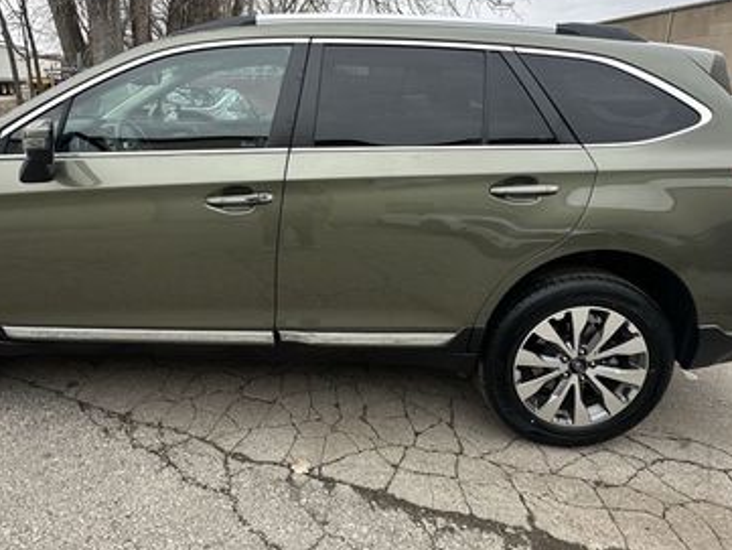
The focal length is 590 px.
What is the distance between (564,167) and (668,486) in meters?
1.32

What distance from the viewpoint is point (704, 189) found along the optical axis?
2.56m

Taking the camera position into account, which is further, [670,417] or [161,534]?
[670,417]

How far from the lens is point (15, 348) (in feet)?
8.28

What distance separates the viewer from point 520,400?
2755 millimetres

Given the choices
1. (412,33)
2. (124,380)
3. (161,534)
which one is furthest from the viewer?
(124,380)

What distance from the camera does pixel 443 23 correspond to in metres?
2.54

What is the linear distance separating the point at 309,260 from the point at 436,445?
99 cm

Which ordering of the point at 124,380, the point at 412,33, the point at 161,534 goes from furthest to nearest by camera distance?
1. the point at 124,380
2. the point at 412,33
3. the point at 161,534

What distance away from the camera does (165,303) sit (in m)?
2.47

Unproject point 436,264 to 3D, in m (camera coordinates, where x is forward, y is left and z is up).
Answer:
(2.51, -0.27, 0.05)

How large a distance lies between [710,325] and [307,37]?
6.75ft

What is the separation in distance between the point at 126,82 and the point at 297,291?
117 cm

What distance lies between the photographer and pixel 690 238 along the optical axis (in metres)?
2.59

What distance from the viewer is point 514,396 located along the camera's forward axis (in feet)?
9.03

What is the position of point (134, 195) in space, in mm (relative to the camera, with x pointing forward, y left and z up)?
(2286, 948, 321)

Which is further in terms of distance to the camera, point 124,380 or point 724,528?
point 124,380

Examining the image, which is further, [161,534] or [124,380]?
[124,380]

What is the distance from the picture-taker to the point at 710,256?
8.61 feet

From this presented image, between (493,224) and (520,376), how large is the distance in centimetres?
70

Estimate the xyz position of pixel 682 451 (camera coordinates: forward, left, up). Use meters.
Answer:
(2.93, -1.33, -0.73)

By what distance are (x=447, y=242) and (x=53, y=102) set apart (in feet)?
5.79

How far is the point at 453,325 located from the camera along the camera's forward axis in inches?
104
